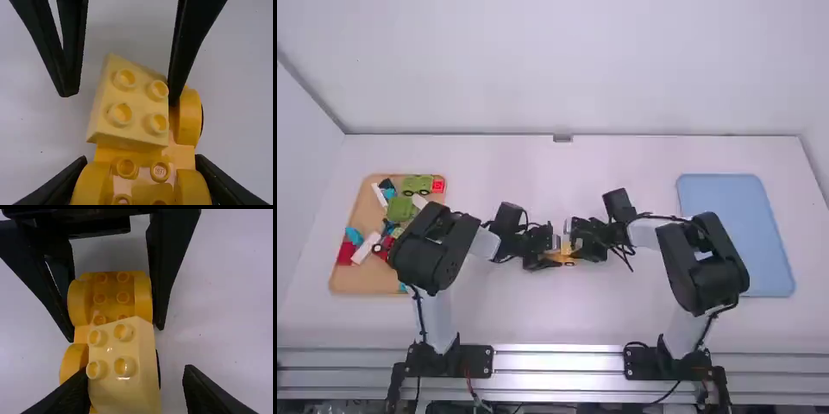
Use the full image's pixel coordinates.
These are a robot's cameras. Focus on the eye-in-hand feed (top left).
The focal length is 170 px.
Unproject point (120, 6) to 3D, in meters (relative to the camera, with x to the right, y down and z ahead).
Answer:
(-0.022, -0.111, 0.187)

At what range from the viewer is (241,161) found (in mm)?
104

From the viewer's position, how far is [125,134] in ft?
0.217

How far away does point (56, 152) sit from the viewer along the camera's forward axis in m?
0.107

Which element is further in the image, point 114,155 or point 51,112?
point 51,112

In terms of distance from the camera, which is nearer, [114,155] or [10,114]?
[114,155]

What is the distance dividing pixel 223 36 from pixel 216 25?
1.9cm

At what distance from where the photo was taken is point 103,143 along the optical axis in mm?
78

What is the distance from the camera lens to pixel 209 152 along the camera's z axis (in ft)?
0.350

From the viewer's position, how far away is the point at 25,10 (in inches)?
2.53

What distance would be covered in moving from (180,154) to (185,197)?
2.1 cm

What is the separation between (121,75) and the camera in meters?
0.075

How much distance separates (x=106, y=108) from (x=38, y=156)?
0.071 m

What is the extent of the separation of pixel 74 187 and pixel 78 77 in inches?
2.39

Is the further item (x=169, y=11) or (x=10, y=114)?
(x=169, y=11)

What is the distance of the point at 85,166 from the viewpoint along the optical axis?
0.085 meters

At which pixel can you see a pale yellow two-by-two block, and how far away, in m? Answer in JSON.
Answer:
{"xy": [138, 101], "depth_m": 0.073}

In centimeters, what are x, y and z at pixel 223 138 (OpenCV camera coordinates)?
(5.6, 2.3, 11.1)
